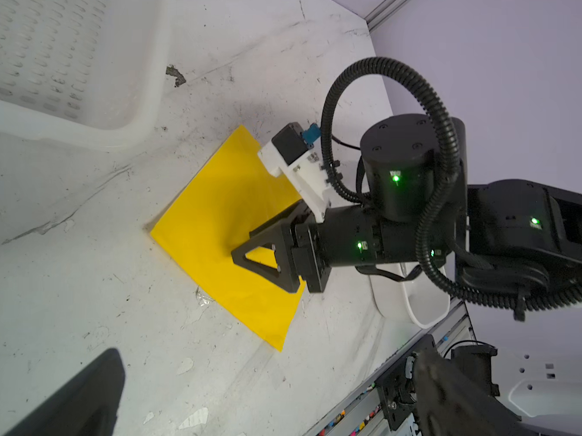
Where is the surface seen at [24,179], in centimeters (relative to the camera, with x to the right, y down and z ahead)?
(-22.3, -3.0, 22.8)

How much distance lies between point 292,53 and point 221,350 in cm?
46.6

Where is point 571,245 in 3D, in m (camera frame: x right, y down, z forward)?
(0.185, 0.016, 0.207)

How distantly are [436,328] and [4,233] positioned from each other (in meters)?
0.709

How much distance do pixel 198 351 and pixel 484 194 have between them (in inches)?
11.60

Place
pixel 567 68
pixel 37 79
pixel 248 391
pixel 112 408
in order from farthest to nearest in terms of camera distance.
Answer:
pixel 567 68
pixel 248 391
pixel 37 79
pixel 112 408

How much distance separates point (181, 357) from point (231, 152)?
9.04 inches

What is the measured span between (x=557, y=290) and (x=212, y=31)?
1.497 ft

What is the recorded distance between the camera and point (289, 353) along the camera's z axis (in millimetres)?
373

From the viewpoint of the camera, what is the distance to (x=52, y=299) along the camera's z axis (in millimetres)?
227

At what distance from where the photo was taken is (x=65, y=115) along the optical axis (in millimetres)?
255

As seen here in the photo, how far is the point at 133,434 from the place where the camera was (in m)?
0.247

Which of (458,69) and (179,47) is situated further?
(458,69)

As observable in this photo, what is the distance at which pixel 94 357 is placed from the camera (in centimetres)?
23.8

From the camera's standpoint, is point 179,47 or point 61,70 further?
point 179,47

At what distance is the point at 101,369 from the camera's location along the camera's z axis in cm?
8.2

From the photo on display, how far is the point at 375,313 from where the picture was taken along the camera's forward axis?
1.677ft

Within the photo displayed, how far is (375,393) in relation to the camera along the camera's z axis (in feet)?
1.550

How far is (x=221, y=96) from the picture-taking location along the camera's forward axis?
38.5 cm

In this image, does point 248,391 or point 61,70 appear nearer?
point 61,70

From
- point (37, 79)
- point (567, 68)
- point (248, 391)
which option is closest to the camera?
point (37, 79)

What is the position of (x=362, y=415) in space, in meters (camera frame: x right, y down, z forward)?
(0.101, 0.263, 0.440)

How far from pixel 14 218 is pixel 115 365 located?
0.711 ft
